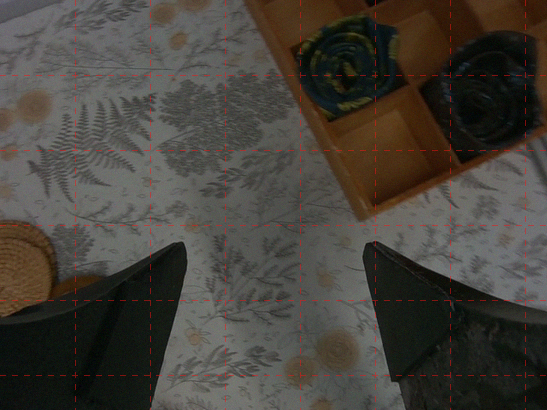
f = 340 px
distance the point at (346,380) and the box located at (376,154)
218 millimeters
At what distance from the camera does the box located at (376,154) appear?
332 millimeters
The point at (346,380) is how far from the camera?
309 millimeters
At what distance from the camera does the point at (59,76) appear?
367 millimeters
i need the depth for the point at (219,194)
339 millimeters
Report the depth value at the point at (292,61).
301 millimeters
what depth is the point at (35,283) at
325 millimeters
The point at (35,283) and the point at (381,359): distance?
342 millimeters
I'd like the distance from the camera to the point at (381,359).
310 millimeters
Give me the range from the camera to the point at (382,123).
335 millimeters
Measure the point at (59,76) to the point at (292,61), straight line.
264 millimeters
